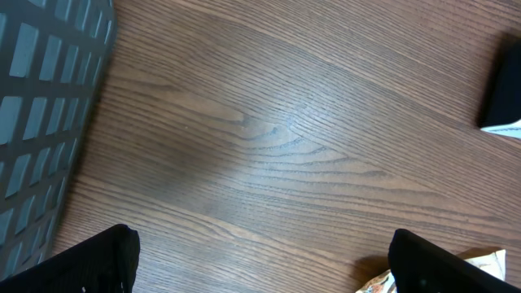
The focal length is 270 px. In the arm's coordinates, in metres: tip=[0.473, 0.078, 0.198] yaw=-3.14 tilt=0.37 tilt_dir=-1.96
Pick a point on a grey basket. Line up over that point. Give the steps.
Grey basket: at (57, 32)
Where the gripper would land: (233, 156)
Error right in the picture: about -0.106 m
Error up in the picture: about 0.091 m
Picture right, in the arm's axes = (cos(yaw), sin(yaw)) = (cos(-3.14), sin(-3.14)) = (-1.000, -0.002)
Picture up, in the arm's axes = (-sin(yaw), cos(yaw)) = (0.002, -1.000)
Move = error right * picture right + error up * picture up = -0.106 * (-1.000, -0.002) + 0.091 * (0.002, -1.000) = (0.106, -0.091) m
New position = tip + move = (0.473, 0.078) + (0.106, -0.091) = (0.579, -0.013) m
Distance to move = sqrt(0.106^2 + (-0.091)^2) = 0.140 m
Lined up before moving (within 0.02 m)? 0.140 >= 0.02, so no
